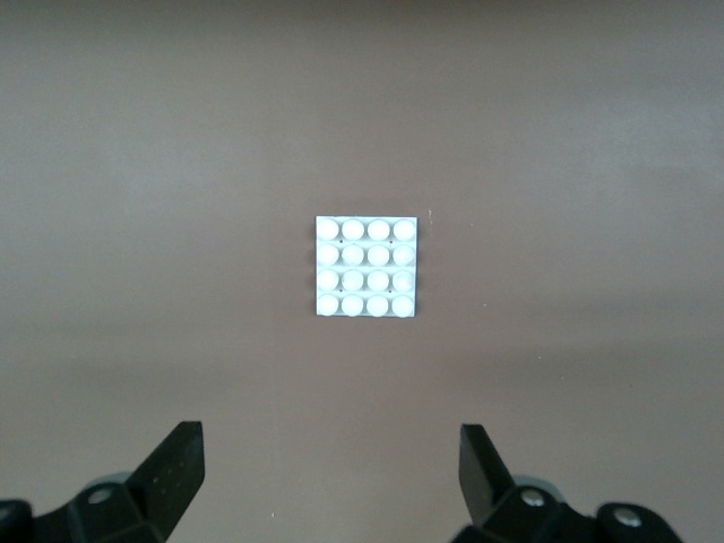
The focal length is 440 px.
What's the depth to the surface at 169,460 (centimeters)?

~12.4 cm.

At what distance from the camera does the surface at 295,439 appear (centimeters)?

~60.0 cm.

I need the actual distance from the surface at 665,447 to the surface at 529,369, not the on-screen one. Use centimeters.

~21.2 cm.

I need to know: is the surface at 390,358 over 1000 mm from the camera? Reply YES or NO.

NO.

